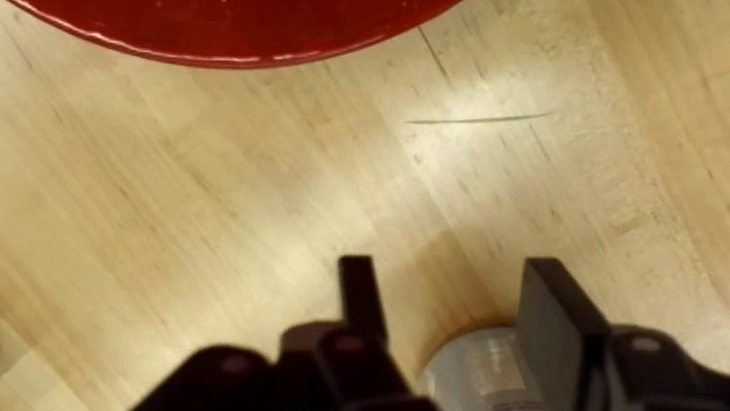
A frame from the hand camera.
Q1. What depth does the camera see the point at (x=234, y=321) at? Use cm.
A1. Roughly 32.3 centimetres.

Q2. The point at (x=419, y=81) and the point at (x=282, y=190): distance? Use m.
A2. My estimate is 0.067 metres.

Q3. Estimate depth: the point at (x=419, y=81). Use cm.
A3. Maybe 28.2 centimetres.

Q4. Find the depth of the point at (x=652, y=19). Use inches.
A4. That's 10.8 inches.

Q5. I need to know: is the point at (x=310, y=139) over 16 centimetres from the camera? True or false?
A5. True.

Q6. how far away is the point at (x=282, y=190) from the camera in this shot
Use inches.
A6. 11.7 inches or so.

